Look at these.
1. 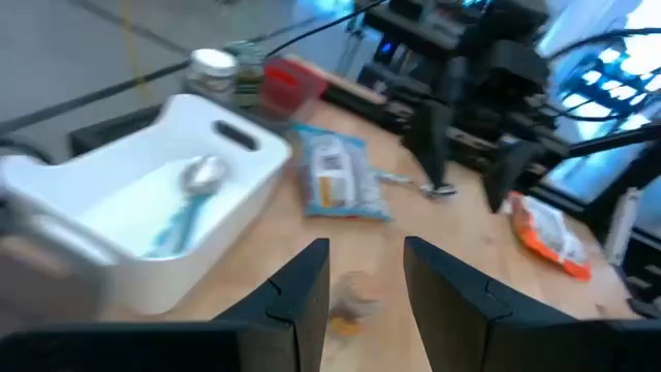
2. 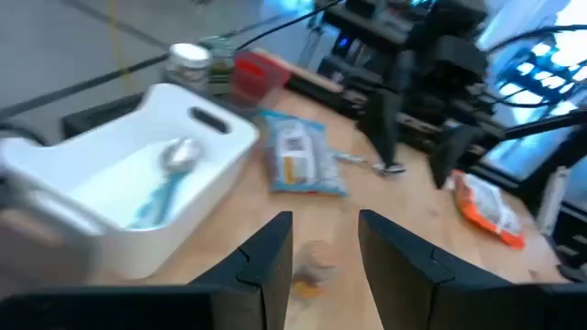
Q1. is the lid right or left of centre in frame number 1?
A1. left

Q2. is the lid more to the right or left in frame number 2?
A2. left

